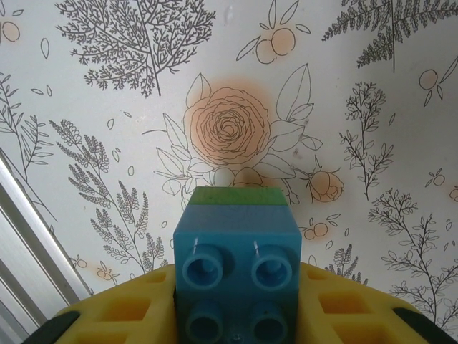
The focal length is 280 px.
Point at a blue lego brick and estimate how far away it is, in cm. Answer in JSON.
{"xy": [237, 252], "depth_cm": 7.4}
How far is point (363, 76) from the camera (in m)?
0.122
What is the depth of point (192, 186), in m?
0.144
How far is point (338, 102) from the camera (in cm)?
12.6
